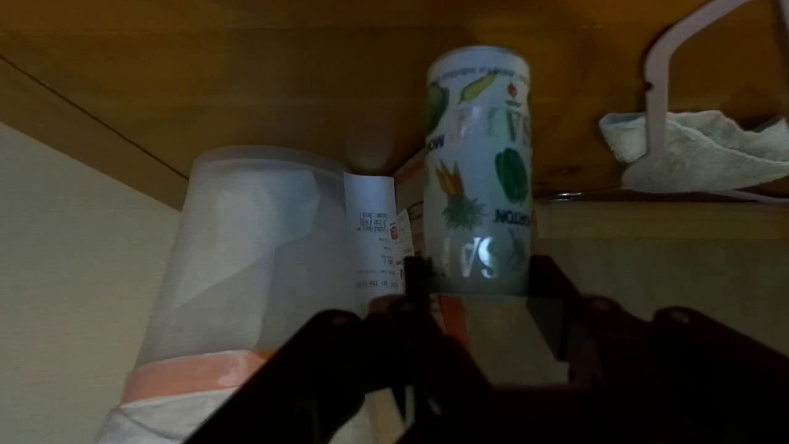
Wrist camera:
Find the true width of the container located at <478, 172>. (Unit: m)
0.039 m, roughly.
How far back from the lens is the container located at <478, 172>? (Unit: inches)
Maybe 6.2 in.
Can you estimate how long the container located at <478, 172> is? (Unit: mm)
I'd put the container located at <478, 172> at 88 mm.
